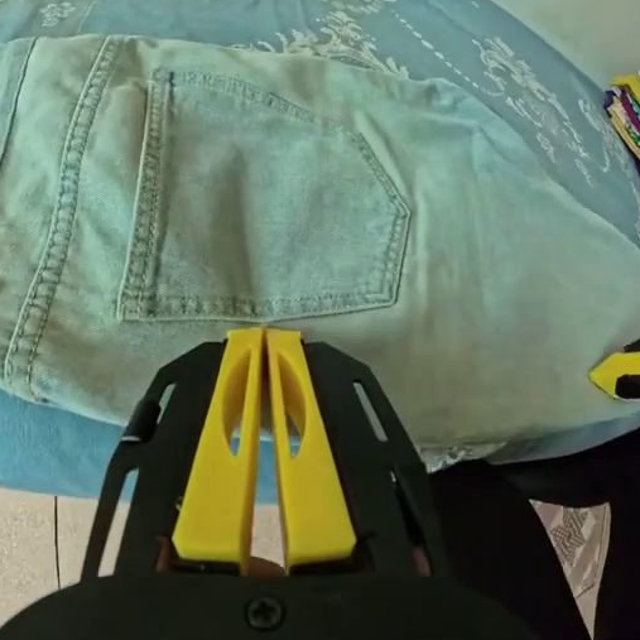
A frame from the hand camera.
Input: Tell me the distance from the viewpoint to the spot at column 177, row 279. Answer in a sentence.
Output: The image puts the spot at column 177, row 279 at a depth of 19.9 cm.
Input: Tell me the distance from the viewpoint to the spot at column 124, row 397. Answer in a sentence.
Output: The image puts the spot at column 124, row 397 at a depth of 16.1 cm.
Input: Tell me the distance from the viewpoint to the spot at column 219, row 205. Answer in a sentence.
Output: The image puts the spot at column 219, row 205 at a depth of 22.7 cm.
